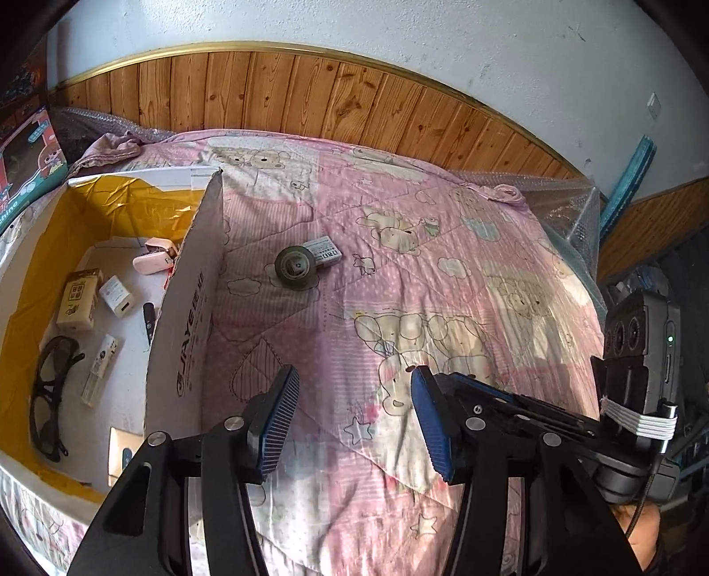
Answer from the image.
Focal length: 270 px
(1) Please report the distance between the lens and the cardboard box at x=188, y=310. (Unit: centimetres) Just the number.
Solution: 17.8
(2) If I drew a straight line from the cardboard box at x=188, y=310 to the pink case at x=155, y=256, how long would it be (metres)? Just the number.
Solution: 0.134
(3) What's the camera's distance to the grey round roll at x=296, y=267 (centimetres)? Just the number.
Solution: 31.9
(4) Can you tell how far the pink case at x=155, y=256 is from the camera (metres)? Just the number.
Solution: 0.245
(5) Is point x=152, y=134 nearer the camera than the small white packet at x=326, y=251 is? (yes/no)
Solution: no
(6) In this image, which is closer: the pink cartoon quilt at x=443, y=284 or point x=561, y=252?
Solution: pink cartoon quilt at x=443, y=284
